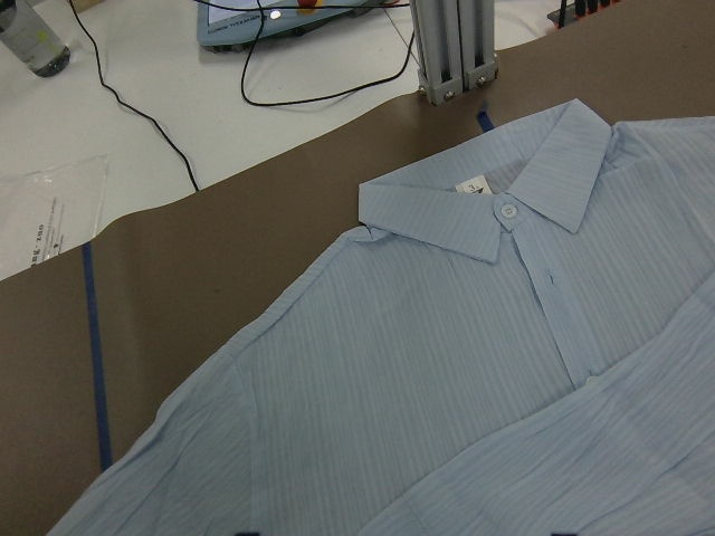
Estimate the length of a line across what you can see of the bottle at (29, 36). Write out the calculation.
Physical size ≈ 6.7 cm
Edge pixels: (12, 52), (44, 23)
Size in pixels = sqrt((44 - 12)^2 + (52 - 23)^2) = 43 px
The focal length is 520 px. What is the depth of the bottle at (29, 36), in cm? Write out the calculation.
Distance = focal length * physical size / size in pixels = 520 * 6.7 / 43 = 81.0 cm
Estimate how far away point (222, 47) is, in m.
0.761
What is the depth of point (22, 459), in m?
0.428
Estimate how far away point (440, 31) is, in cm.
41.5
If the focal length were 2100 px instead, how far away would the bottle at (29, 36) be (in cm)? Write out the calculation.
Distance = focal length * physical size / size in pixels = 2100 * 6.7 / 43 = 327.2 cm
